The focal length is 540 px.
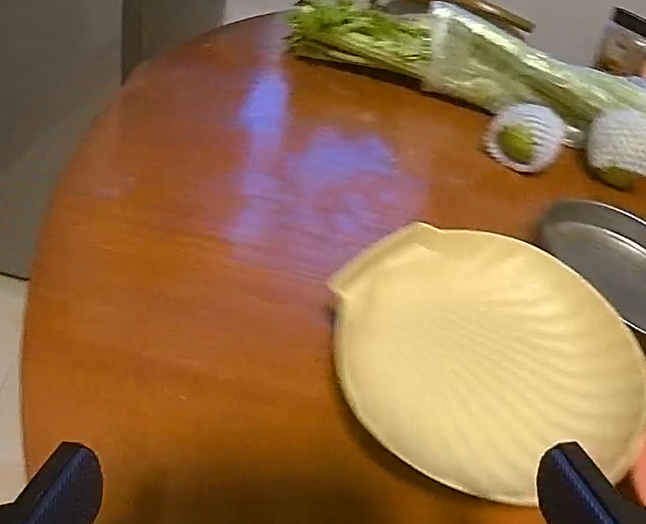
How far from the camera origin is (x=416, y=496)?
0.576ft

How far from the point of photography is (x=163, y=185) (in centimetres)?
29.4

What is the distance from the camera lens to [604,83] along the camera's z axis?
0.431 metres

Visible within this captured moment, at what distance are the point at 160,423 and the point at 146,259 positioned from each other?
0.091 metres

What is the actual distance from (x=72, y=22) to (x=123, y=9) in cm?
9.7

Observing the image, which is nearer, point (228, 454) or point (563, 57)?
point (228, 454)

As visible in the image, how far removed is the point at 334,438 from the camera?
19.0 centimetres

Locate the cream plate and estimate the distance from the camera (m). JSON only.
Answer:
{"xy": [491, 363], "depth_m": 0.223}

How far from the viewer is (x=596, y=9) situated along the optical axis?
1254 millimetres

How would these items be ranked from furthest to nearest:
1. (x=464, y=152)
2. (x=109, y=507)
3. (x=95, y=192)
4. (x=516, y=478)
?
1. (x=464, y=152)
2. (x=95, y=192)
3. (x=516, y=478)
4. (x=109, y=507)

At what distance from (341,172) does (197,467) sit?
0.218 meters

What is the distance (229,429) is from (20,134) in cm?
97.2

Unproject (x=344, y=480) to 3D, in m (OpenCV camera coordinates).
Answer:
(0.008, 0.077, 0.177)

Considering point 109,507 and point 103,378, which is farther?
point 103,378

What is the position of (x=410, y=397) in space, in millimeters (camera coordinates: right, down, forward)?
(34, 52, 200)

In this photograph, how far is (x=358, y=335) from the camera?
212 mm

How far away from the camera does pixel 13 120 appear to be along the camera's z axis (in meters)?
0.890

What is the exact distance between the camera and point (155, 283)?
234mm
